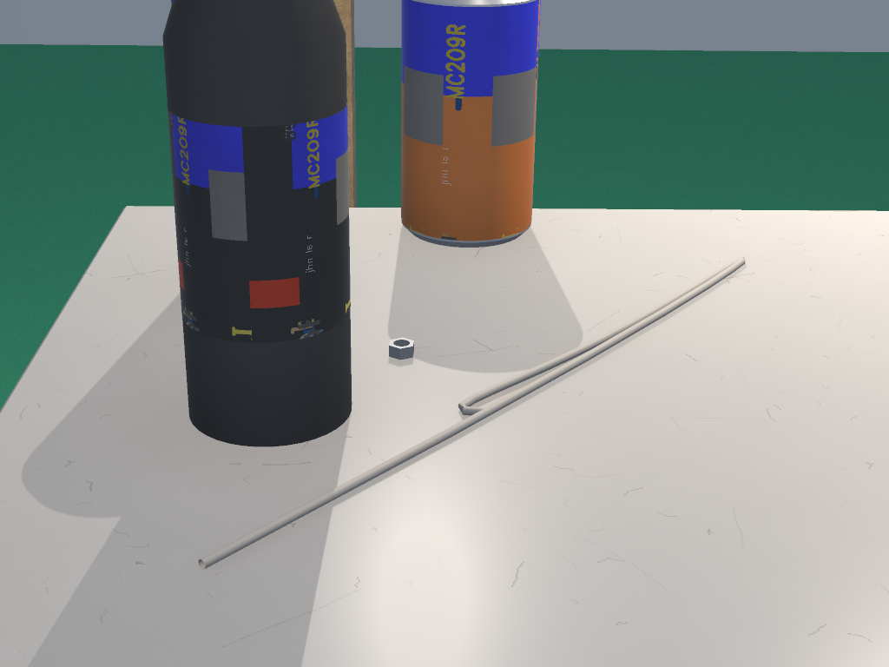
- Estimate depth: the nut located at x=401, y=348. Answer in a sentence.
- It's about 54.3 cm away.
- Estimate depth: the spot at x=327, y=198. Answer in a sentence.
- It's about 45.3 cm away.
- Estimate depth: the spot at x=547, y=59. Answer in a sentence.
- It's about 470.1 cm away.
